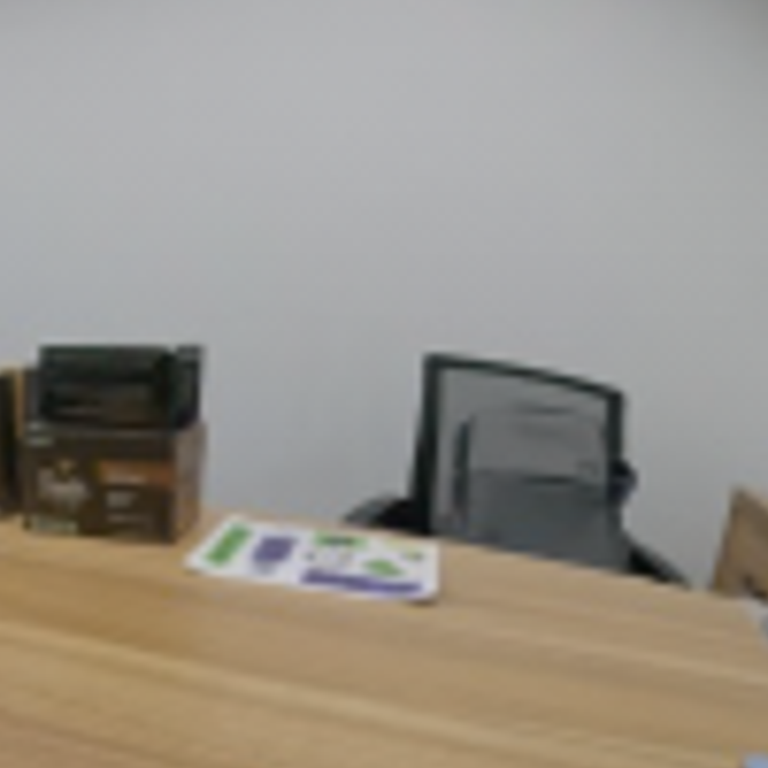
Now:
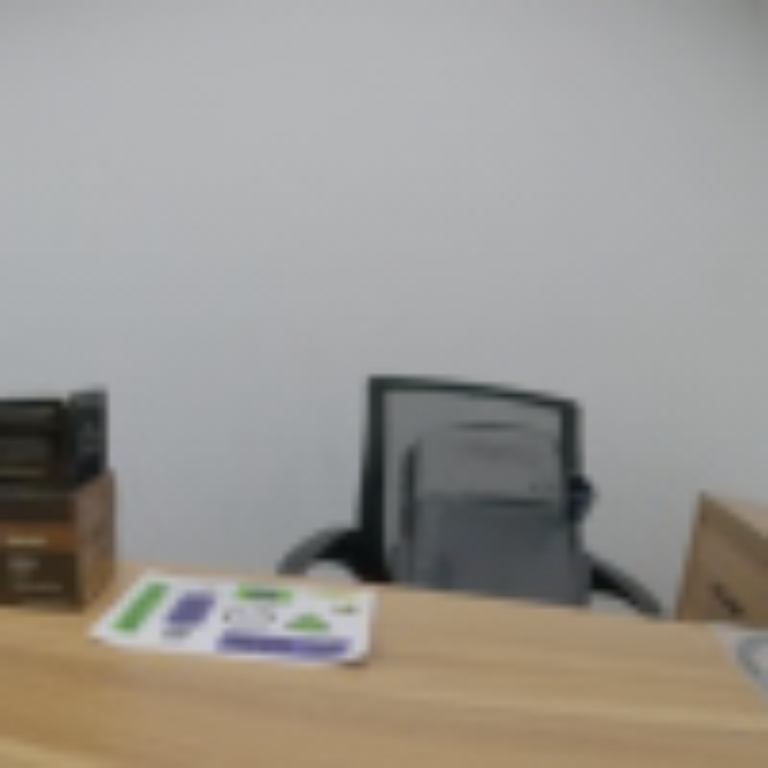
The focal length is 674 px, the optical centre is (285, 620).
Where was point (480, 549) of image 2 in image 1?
[526, 523]
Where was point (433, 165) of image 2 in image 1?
[494, 155]
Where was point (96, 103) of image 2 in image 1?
[164, 76]
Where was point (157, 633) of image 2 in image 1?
[245, 567]
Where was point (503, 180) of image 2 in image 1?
[560, 174]
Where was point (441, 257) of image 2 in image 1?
[498, 244]
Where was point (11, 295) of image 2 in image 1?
[75, 257]
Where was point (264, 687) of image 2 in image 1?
[347, 615]
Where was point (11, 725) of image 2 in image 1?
[119, 635]
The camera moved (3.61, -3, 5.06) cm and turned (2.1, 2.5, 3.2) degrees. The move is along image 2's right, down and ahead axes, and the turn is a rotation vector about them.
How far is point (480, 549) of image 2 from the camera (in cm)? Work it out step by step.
In image 1: (526, 523)
Lens distortion: too large to triangulate
Estimated depth ≈ 105.9 cm
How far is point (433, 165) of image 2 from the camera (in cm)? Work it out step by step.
In image 1: (494, 155)
Lens distortion: too large to triangulate
Estimated depth ≈ 133.0 cm
